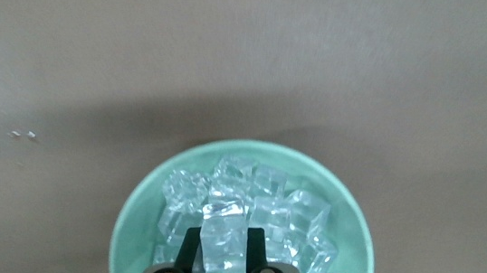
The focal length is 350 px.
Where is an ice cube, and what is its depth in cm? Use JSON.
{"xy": [310, 210], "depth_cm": 20.2}
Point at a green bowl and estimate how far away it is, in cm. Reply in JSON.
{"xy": [134, 237], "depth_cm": 19.1}
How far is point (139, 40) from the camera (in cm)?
21.7
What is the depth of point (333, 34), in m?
0.215
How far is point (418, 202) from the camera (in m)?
0.226
